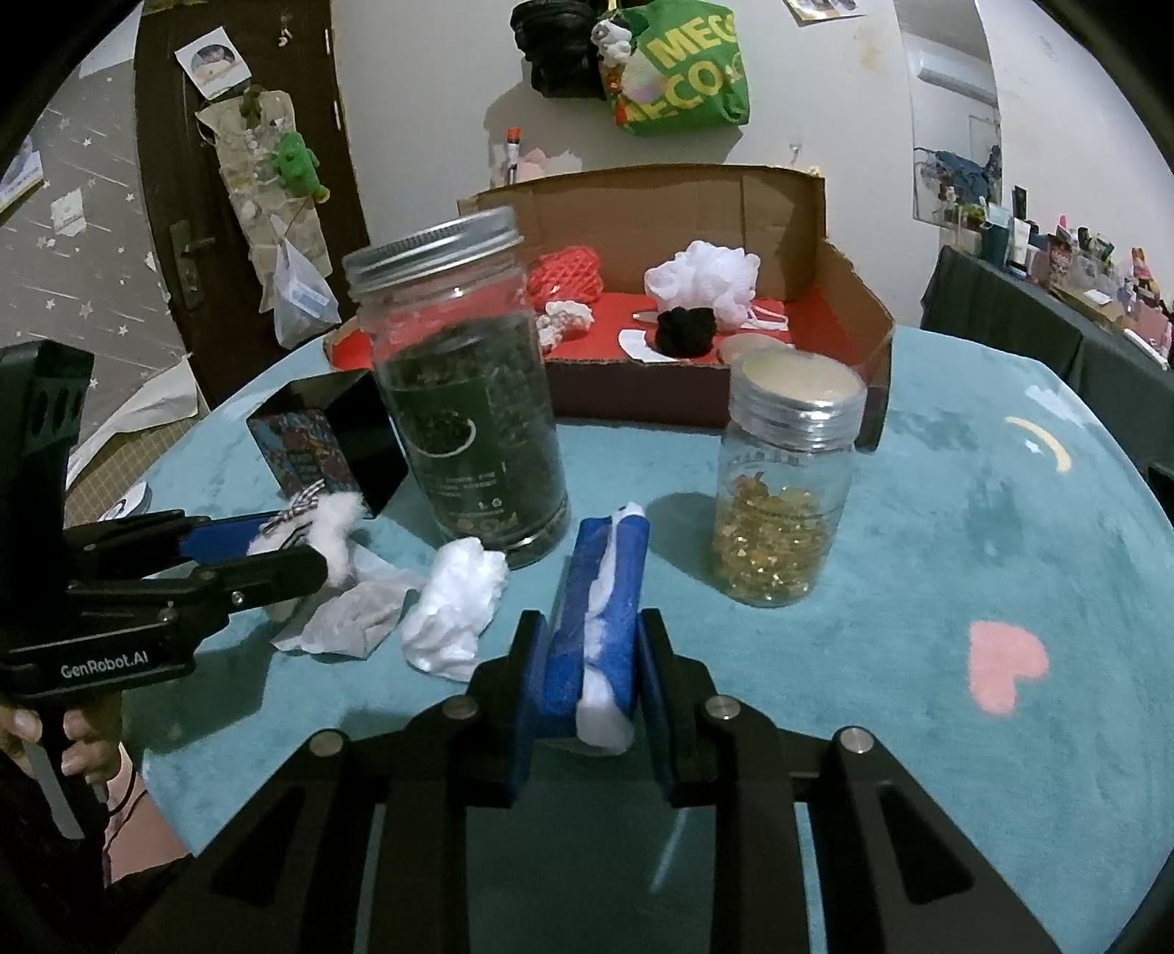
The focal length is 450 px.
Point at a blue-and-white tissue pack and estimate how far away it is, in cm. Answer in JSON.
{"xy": [588, 697], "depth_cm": 9.5}
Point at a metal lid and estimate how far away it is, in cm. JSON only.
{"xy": [454, 243], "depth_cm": 9.9}
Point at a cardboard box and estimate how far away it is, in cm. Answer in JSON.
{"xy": [637, 216], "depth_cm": 37.2}
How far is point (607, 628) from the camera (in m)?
0.112
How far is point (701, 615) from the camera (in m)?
0.148
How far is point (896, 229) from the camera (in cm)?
79.4
